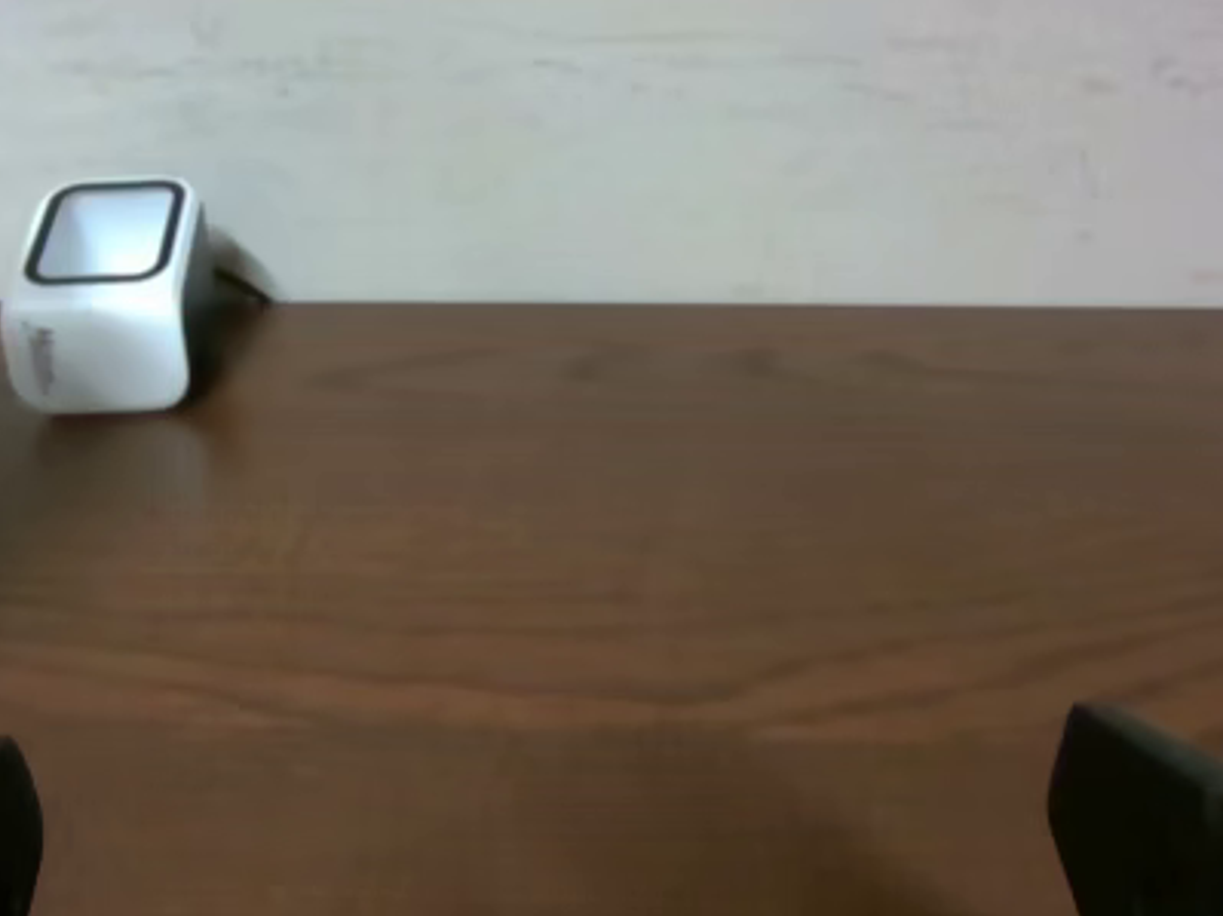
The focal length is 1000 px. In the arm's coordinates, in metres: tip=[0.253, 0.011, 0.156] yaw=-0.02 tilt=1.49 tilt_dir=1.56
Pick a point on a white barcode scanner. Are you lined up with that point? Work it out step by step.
White barcode scanner: at (114, 298)
Spot straight below the gripper: below the image
Offset right in the image: about -0.198 m
Offset up in the image: about 0.373 m
Image right, in the arm's axes = (cos(yaw), sin(yaw)) = (cos(-0.02), sin(-0.02)) = (1.000, -0.020)
Image up, in the arm's axes = (-sin(yaw), cos(yaw)) = (0.020, 1.000)
Move = offset right * image right + offset up * image up = -0.198 * (1.000, -0.020) + 0.373 * (0.020, 1.000) = (-0.191, 0.377) m
New position = tip + move = (0.253, 0.011) + (-0.191, 0.377) = (0.062, 0.388) m
Length of the move = sqrt((-0.191)^2 + 0.377^2) = 0.423 m
Lined up (within 0.02 m)? 0.423 >= 0.02, so no
